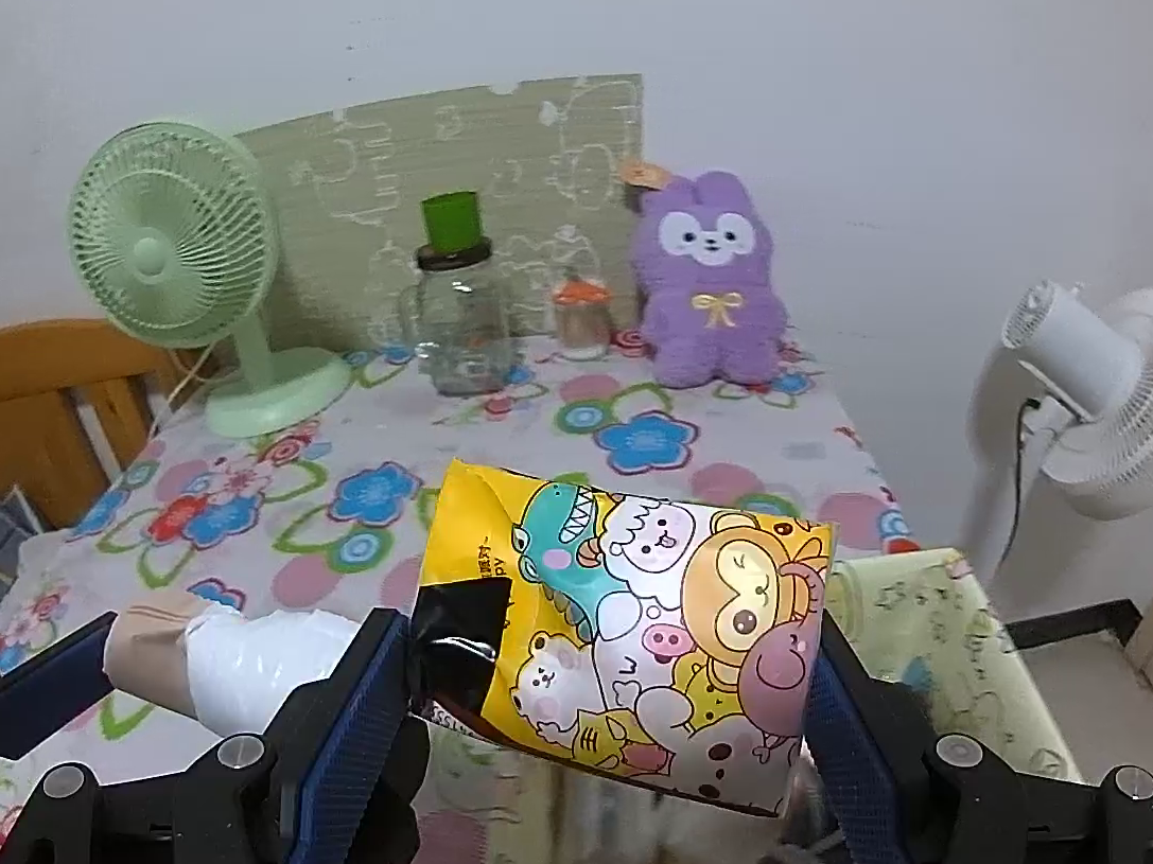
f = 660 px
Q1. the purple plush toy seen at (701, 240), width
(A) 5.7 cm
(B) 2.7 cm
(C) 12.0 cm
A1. (C) 12.0 cm

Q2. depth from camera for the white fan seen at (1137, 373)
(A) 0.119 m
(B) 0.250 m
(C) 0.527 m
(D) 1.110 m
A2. (C) 0.527 m

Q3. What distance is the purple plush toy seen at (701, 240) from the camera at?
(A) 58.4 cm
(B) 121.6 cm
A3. (A) 58.4 cm

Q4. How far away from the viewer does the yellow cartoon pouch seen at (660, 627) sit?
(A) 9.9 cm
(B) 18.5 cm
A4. (A) 9.9 cm

